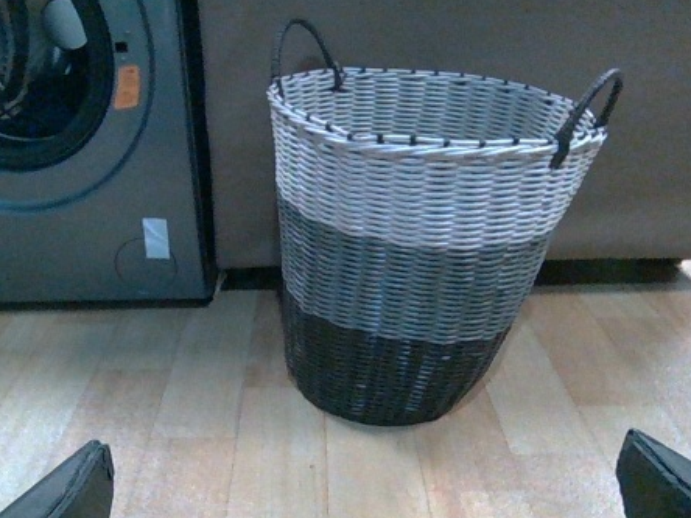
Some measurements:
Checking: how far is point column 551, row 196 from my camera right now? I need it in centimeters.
~72.6 cm

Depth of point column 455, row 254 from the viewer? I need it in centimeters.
~72.1 cm

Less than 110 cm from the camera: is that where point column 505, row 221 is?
yes

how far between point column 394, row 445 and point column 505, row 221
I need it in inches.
~13.0 in

